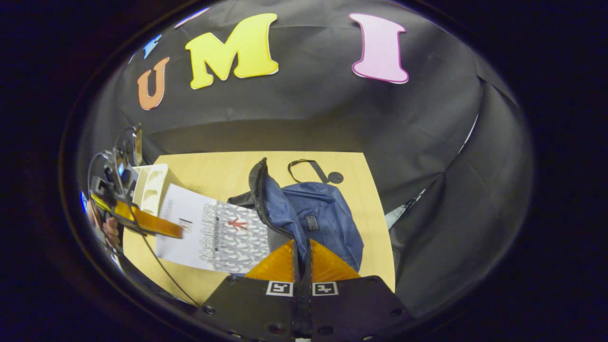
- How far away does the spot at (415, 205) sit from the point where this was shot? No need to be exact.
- About 32 inches.
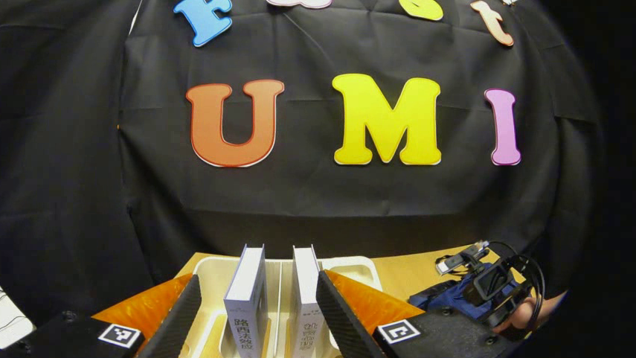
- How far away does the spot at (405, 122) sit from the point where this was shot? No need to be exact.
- About 24 inches.
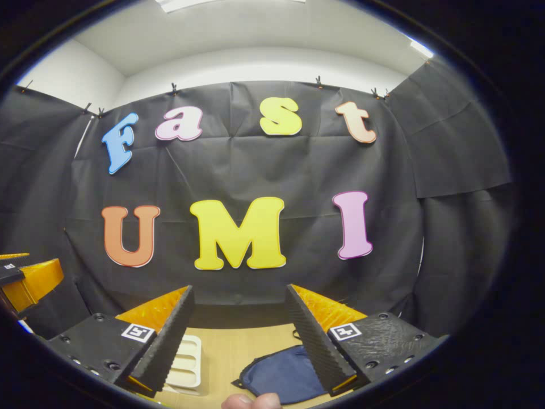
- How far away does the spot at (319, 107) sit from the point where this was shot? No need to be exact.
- About 32 inches.
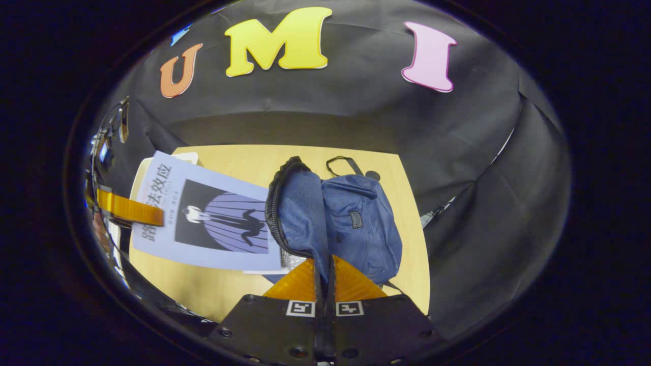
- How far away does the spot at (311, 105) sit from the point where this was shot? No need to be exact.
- About 18 inches.
